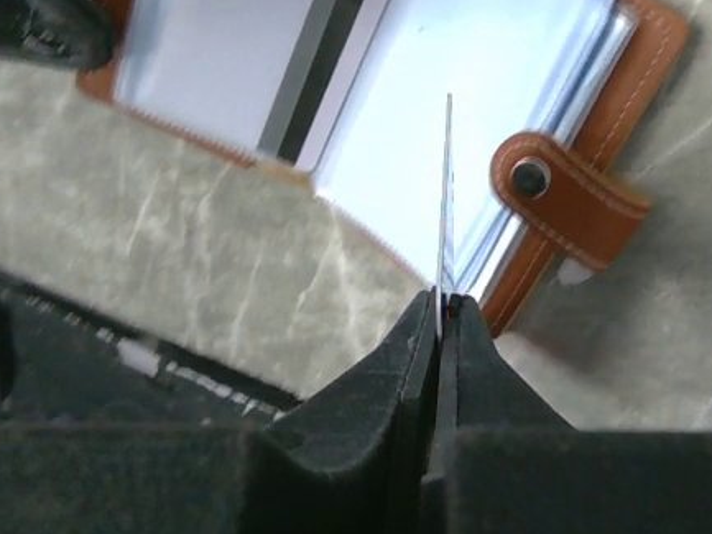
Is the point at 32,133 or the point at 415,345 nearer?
the point at 415,345

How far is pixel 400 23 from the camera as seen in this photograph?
0.194 metres

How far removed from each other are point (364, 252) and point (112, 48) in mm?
95

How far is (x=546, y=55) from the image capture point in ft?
0.547

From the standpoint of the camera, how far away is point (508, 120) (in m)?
0.177

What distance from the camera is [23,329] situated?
16.25 inches

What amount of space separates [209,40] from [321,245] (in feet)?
0.255

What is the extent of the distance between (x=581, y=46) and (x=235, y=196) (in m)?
0.151

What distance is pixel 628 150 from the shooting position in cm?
16.9

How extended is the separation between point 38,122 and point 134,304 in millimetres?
100

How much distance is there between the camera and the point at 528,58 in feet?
0.558

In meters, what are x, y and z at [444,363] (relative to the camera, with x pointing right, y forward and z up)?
(0.013, 0.103, -0.014)

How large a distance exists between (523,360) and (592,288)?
3.3 cm

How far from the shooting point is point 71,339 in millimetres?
382

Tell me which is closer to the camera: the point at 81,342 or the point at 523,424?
the point at 523,424

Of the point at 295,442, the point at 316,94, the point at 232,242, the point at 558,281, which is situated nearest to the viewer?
the point at 295,442

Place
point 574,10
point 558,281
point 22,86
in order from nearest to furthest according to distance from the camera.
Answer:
point 574,10 < point 558,281 < point 22,86

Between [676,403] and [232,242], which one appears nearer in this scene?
[676,403]

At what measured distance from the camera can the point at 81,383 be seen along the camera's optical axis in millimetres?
384

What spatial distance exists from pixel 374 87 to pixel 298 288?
0.087 metres

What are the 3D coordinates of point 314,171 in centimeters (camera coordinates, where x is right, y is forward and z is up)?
(-1.2, 22.6, 3.0)

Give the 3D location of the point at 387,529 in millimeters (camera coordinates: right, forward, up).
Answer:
(3, 55, -20)

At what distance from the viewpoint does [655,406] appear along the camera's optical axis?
18.1 centimetres
